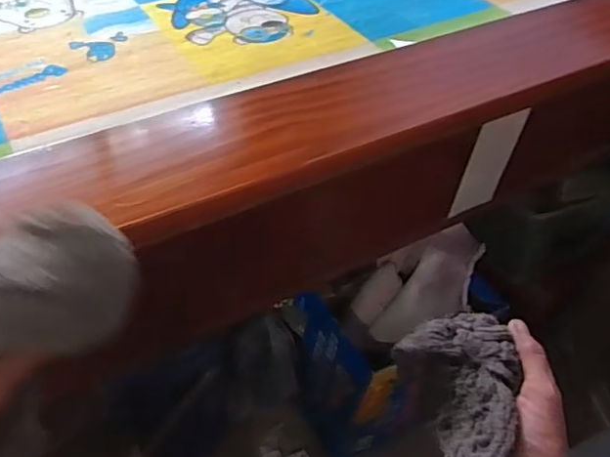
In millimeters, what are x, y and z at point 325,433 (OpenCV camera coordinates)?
(28, 340, 921)

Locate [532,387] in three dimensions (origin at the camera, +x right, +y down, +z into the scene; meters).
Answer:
(0.155, 0.112, 0.405)

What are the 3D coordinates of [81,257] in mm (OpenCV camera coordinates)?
(-118, 15, 280)

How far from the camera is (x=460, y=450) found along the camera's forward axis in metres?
0.414

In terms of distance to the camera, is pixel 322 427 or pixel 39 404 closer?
pixel 39 404

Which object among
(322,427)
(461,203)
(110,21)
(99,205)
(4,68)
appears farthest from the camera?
(322,427)

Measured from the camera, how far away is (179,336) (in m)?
0.788

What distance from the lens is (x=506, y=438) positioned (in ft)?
1.265

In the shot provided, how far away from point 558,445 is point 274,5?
58.8 centimetres

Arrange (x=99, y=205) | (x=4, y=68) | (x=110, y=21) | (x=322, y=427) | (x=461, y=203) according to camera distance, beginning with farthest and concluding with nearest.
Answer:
(x=322, y=427)
(x=461, y=203)
(x=110, y=21)
(x=4, y=68)
(x=99, y=205)

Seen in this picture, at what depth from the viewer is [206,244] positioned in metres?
0.777

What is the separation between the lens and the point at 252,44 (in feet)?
2.168

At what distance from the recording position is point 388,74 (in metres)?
0.594

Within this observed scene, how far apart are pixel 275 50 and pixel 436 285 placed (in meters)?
0.386

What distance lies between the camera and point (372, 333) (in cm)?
83.6

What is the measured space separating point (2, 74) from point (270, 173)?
32.9 centimetres

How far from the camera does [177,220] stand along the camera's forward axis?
1.488ft

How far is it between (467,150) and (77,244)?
0.493m

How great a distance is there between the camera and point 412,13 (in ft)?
2.416

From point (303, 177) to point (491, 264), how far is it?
60.4cm

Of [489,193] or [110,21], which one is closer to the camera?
[110,21]

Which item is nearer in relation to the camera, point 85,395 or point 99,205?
point 99,205

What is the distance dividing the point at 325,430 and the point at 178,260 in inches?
15.23
